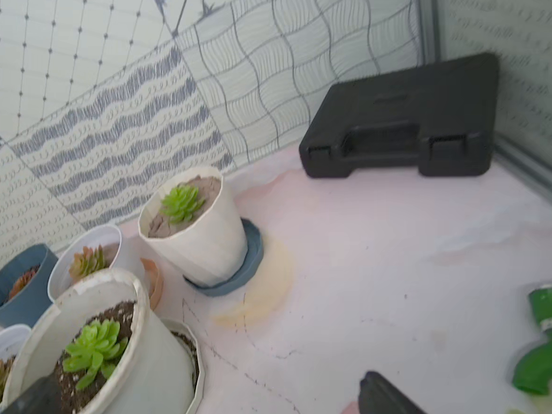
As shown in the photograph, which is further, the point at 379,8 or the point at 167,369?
the point at 379,8

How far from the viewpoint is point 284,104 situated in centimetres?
64.8

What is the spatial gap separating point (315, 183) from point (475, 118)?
0.21 meters

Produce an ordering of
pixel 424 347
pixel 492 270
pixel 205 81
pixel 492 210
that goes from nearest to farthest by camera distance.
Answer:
pixel 424 347 → pixel 492 270 → pixel 492 210 → pixel 205 81

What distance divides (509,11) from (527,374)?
0.40 metres

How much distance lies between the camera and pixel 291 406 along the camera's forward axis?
326 millimetres

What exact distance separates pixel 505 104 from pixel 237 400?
0.54 metres

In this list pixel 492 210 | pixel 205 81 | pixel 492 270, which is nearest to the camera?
pixel 492 270

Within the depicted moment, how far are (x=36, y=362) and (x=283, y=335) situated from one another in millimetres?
281

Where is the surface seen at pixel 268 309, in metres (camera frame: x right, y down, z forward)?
(-0.014, 0.123, 0.411)

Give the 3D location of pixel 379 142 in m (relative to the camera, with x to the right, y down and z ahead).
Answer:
(0.140, -0.086, 0.501)

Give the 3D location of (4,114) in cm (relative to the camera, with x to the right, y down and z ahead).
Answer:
(-53.7, -17.4, 52.4)

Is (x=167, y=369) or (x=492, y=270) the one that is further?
(x=492, y=270)

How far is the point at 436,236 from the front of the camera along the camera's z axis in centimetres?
41.8

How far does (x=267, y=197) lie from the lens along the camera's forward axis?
0.57 meters

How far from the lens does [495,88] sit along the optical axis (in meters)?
0.47

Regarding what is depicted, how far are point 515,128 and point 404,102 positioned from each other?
16.4cm

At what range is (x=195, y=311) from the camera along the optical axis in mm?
443

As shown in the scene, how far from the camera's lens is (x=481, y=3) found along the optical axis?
0.51m

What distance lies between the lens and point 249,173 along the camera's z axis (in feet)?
2.11

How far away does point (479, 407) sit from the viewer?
0.30 metres

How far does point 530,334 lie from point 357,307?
13.6 centimetres
